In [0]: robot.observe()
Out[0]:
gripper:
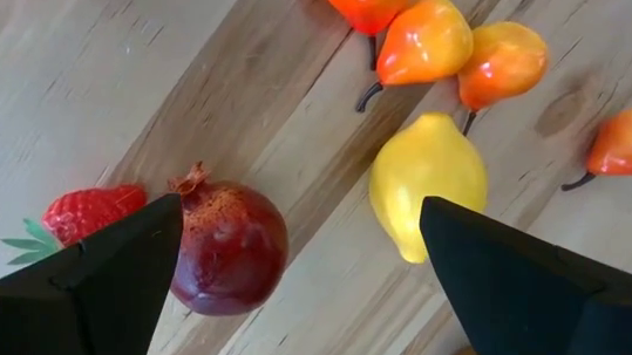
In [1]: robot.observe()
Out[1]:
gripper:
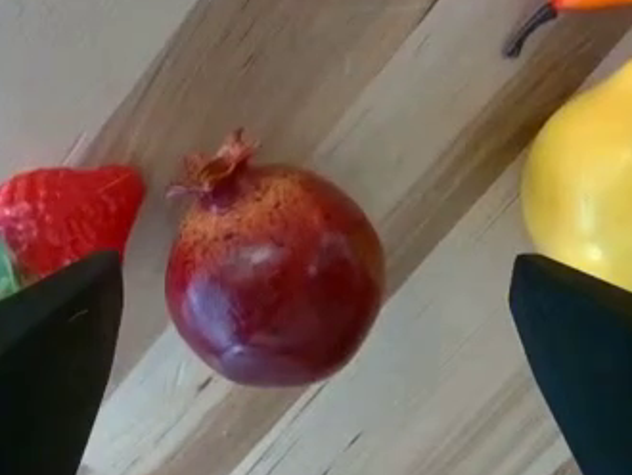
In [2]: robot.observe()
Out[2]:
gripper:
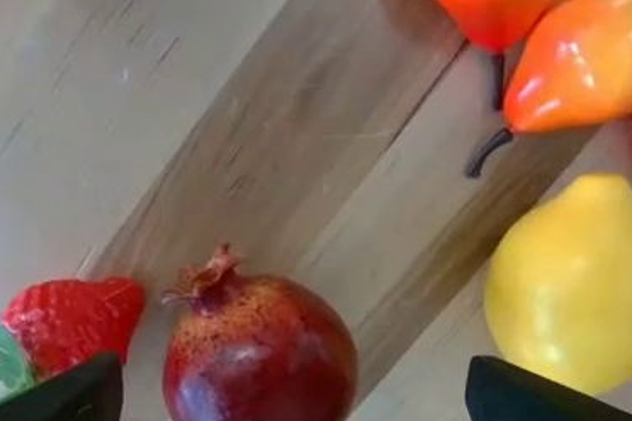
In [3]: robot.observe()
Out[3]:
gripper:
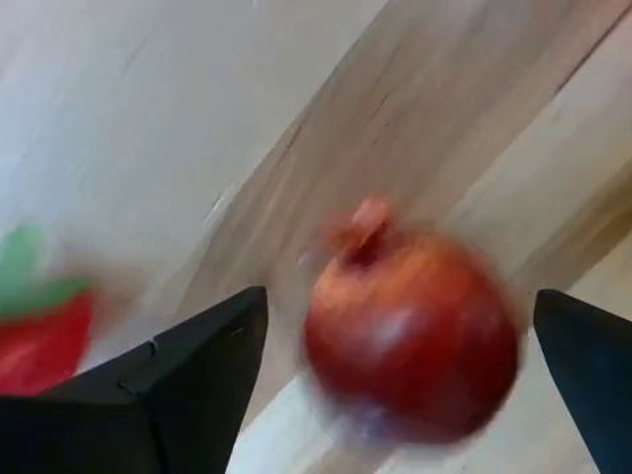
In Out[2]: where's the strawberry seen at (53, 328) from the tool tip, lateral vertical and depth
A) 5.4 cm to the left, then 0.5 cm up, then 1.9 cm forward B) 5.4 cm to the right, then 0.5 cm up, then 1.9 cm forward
A)

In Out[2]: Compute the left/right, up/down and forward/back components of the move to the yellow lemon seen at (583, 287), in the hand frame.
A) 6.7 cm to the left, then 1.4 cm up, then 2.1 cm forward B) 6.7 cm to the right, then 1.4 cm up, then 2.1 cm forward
B)

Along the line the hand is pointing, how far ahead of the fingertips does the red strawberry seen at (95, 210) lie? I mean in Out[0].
1.9 cm

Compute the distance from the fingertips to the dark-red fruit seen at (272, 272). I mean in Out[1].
1.1 cm

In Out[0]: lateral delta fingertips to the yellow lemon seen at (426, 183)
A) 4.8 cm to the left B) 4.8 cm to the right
B)

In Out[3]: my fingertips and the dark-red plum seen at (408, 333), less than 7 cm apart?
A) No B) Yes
B)

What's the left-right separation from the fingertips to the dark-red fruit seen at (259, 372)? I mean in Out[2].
0.7 cm to the left

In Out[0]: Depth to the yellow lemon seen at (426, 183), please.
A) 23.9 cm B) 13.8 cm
B)

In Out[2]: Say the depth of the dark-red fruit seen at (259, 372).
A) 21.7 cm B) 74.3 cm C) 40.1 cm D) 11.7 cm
D)

